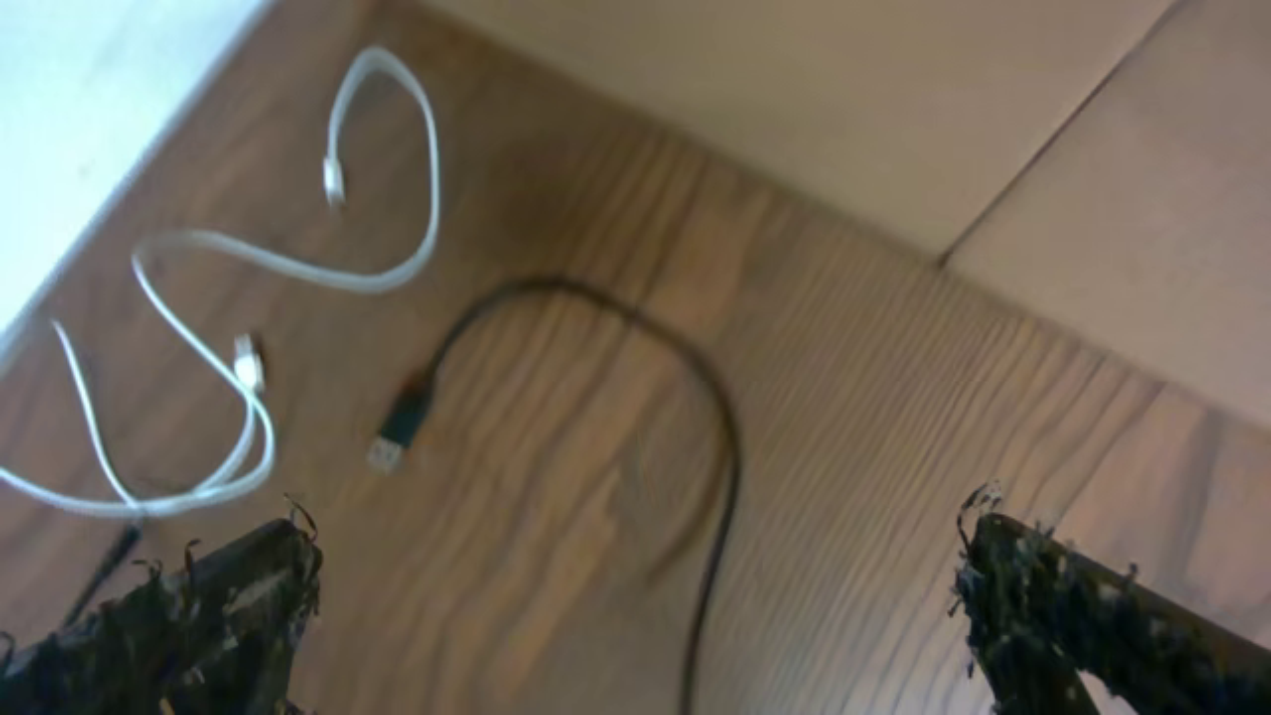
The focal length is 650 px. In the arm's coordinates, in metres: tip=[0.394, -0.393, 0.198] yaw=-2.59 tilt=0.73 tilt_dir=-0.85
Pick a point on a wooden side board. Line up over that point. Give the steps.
Wooden side board: pixel (513, 553)
Going straight down, the gripper lands at: (701, 563)
Gap right in the picture ≈ -0.086 m
Gap up in the picture ≈ 0.005 m
Picture right, in the arm's axes = (cos(yaw), sin(yaw)) = (cos(-2.59), sin(-2.59)) = (-0.852, -0.524)
Picture up, in the arm's axes = (-sin(yaw), cos(yaw)) = (0.524, -0.852)
Move = gap right × picture right + gap up × picture up = -0.086 × (-0.852, -0.524) + 0.005 × (0.524, -0.852) = (0.076, 0.041) m
New position = tip + move = (0.394, -0.393) + (0.076, 0.041) = (0.470, -0.352) m
Length of the move = √(0.076² + 0.041²) = 0.086 m
Lined up before the move (within 0.02 m)? 0.086 ≥ 0.02, so no
